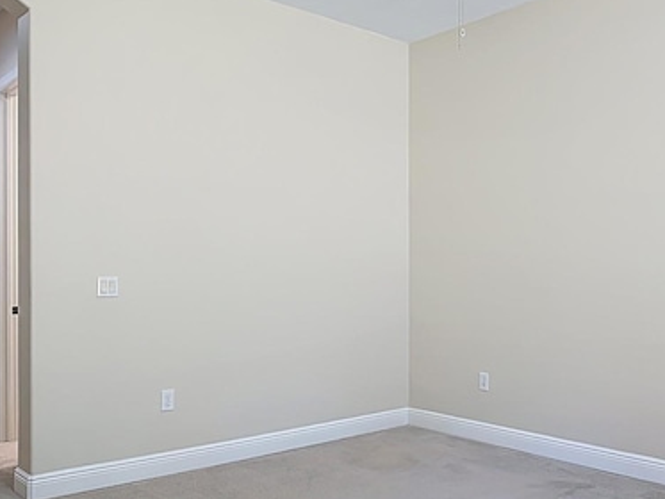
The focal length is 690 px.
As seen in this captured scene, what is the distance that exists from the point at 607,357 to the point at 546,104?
160cm

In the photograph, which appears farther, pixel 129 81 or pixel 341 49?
pixel 341 49

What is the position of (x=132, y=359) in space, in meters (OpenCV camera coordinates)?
(-1.08, 0.60, 3.87)

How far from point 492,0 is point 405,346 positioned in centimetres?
247

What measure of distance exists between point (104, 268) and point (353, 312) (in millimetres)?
1735

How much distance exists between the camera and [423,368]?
4.98 meters

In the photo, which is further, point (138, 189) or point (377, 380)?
point (377, 380)

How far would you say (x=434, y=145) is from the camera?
16.3 ft

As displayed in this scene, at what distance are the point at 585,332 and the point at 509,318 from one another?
581 millimetres

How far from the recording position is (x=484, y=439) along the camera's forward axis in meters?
4.48

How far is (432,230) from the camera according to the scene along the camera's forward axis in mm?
4960

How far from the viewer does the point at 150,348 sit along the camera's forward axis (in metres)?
3.94

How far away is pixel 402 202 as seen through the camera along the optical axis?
5.11 meters

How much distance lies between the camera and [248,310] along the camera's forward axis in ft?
14.2

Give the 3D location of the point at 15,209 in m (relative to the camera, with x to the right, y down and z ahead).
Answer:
(-2.15, -0.27, 4.98)

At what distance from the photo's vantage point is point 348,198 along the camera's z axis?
4.82 meters

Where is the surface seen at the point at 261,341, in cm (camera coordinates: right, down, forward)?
(-44, 58, 437)

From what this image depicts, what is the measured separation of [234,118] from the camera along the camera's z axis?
429 cm

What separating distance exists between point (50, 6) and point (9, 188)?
1.68 metres

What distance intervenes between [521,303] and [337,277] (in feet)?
4.16

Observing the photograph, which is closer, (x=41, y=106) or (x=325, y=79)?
(x=41, y=106)
